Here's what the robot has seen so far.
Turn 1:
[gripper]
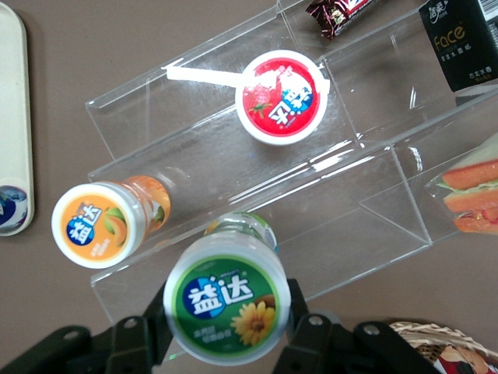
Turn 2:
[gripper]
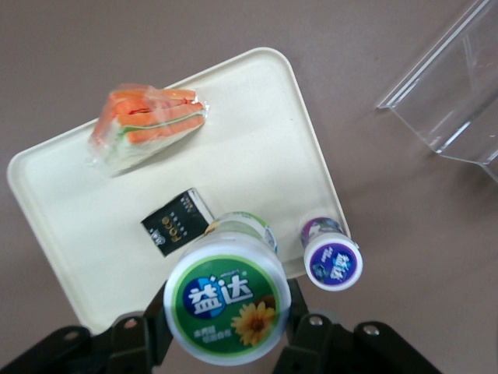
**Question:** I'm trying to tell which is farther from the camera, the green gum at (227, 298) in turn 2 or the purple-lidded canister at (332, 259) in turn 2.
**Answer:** the purple-lidded canister

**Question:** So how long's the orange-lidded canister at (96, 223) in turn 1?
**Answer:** 0.093 m

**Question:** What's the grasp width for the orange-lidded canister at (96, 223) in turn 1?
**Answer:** 0.052 m

